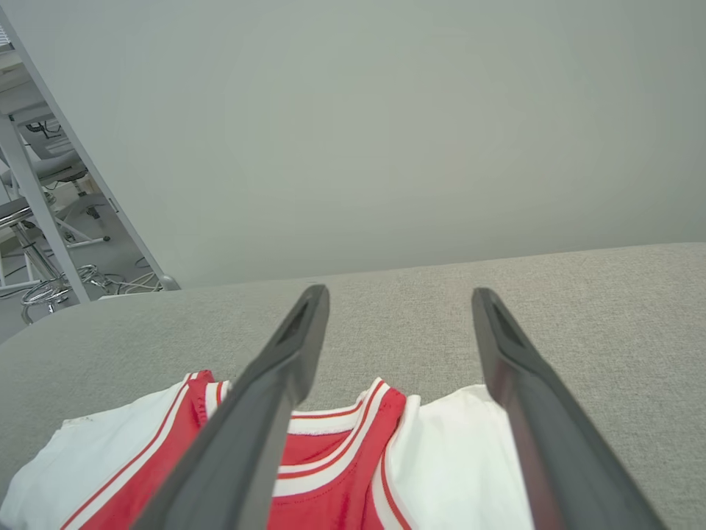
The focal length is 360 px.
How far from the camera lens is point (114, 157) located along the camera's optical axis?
0.782 m

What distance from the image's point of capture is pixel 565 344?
0.933 ft

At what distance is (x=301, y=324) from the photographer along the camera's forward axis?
96mm

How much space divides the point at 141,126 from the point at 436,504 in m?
0.790

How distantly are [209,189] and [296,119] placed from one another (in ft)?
0.843

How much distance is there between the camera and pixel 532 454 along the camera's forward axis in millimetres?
63

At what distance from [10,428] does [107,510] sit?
0.225 metres

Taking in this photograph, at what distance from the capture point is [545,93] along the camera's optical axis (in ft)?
1.554

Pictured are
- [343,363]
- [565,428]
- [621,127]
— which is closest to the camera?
[565,428]

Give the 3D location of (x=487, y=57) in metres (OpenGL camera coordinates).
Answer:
(0.184, 0.285, -0.474)

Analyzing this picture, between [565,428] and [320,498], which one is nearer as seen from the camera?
[565,428]

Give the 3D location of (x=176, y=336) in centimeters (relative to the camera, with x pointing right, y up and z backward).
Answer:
(-21.0, -8.6, -45.3)

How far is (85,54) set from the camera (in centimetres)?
66.0

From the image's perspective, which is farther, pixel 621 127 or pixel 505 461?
pixel 621 127

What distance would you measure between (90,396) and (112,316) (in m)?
0.199

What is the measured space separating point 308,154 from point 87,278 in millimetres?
1292

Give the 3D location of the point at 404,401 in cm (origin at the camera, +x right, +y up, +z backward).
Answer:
(3.7, -9.7, -25.3)

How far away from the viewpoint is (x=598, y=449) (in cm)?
5.7

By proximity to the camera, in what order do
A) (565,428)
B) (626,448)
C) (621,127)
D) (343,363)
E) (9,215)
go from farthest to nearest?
1. (9,215)
2. (621,127)
3. (343,363)
4. (626,448)
5. (565,428)

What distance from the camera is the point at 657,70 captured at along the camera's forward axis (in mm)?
418

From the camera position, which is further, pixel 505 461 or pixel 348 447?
pixel 348 447

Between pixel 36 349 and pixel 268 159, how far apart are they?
0.448 metres

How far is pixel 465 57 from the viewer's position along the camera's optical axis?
483 mm
